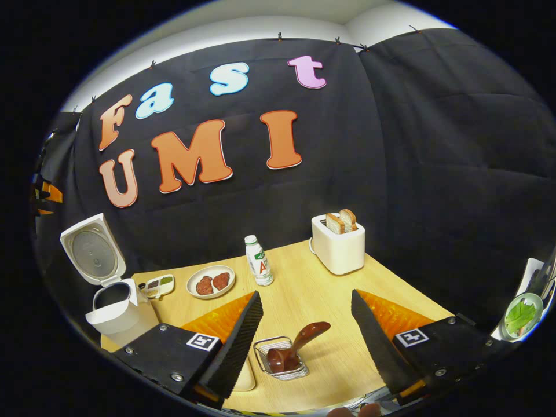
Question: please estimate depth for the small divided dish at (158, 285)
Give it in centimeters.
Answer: Maybe 65 centimeters.

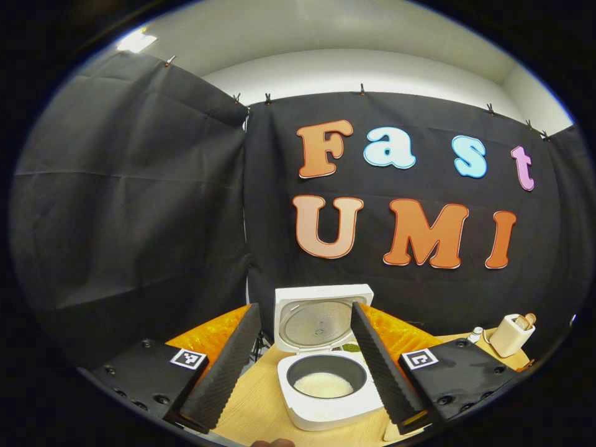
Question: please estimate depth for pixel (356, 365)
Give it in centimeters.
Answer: Maybe 39 centimeters.

